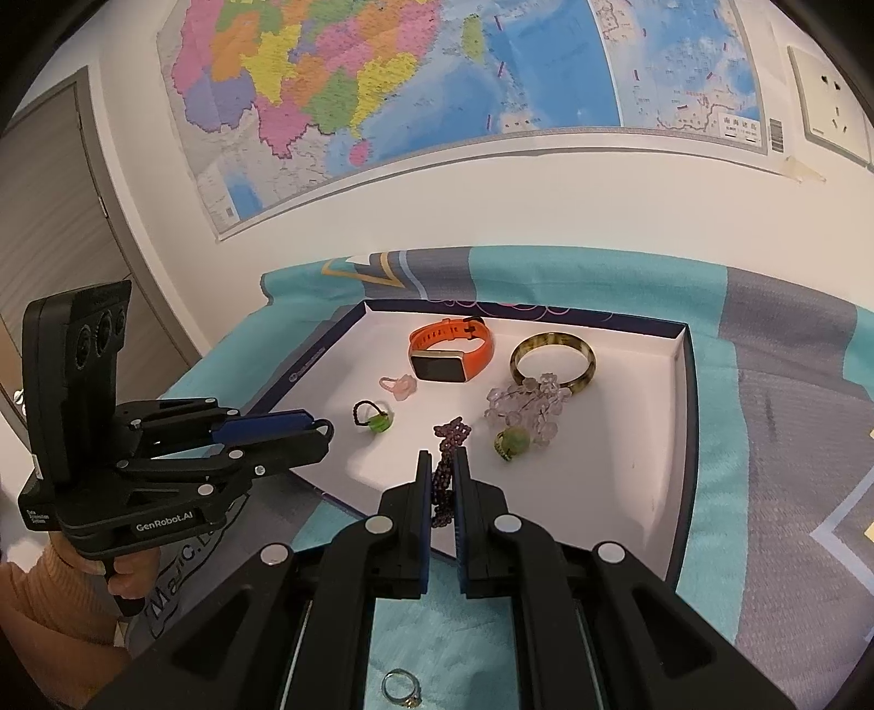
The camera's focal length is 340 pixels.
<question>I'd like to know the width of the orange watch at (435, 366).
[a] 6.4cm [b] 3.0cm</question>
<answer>[a] 6.4cm</answer>
